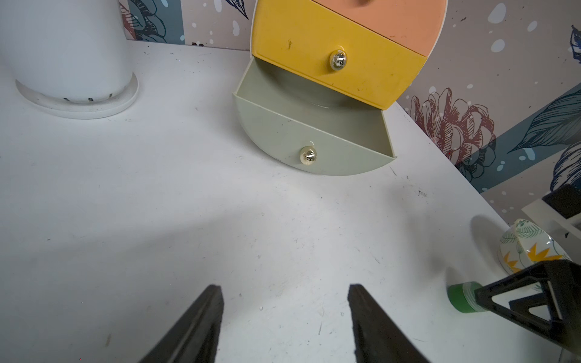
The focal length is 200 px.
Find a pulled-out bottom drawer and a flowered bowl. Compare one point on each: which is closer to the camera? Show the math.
Pulled-out bottom drawer: pixel (349, 145), depth ≈ 25.8 cm
Flowered bowl: pixel (519, 257), depth ≈ 32.6 cm
Compare the depths: 25.8 < 32.6
Answer: pulled-out bottom drawer
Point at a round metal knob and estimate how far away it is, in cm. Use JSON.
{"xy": [337, 59], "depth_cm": 26.2}
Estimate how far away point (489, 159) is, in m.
0.504
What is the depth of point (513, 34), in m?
0.432
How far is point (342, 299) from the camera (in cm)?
24.1
